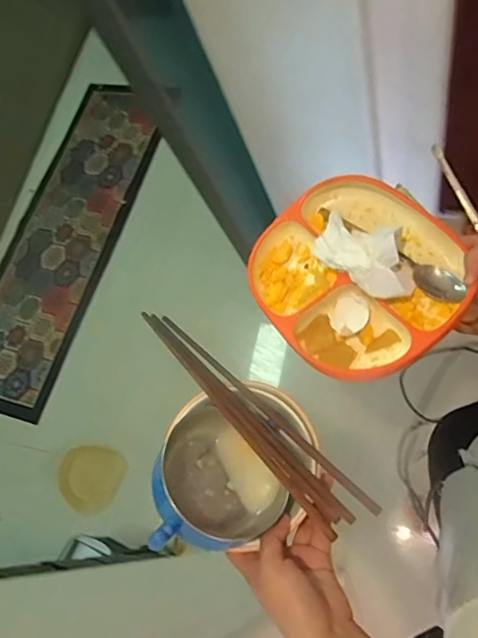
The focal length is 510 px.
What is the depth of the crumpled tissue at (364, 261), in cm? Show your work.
Endpoints: (322, 232), (415, 288)
Physical span ≈ 10.4 cm
Span in the image = √((415 - 322)² + (288 - 232)²) = 109 px
Depth = focal length × physical span / span in the image = 510 × 10.4 / 109 = 48.7 cm
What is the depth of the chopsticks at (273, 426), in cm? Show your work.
Endpoints: (144, 311), (353, 521)
Physical span ≈ 25.3 cm
Span in the image = √((353 - 144)² + (521 - 311)²) = 296 px
Depth = focal length × physical span / span in the image = 510 × 25.3 / 296 = 43.6 cm
